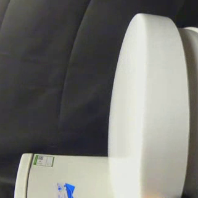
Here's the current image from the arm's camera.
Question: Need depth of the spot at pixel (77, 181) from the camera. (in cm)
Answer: 50.9 cm

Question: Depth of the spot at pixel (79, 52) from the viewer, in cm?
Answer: 82.3 cm

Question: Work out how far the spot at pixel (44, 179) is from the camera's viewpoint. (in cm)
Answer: 52.9 cm

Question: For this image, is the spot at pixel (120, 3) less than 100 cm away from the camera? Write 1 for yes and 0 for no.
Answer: 1

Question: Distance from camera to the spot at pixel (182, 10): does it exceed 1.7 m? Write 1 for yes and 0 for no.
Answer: 0

